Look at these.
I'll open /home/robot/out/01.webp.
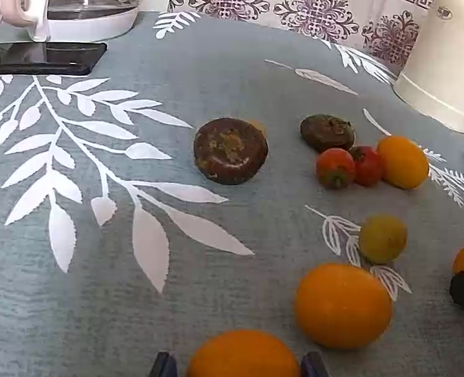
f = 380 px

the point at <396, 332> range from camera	162 mm.
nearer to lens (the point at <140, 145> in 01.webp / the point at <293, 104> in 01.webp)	The point at <140, 145> in 01.webp.
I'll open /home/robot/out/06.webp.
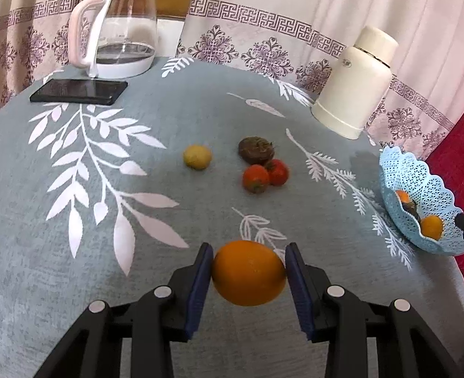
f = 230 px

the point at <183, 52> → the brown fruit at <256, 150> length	412 mm.
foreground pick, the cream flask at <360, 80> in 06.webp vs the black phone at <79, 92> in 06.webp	The black phone.
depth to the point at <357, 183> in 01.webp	265 mm.
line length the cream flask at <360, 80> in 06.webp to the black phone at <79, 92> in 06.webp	492 mm.
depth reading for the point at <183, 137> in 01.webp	261 mm.
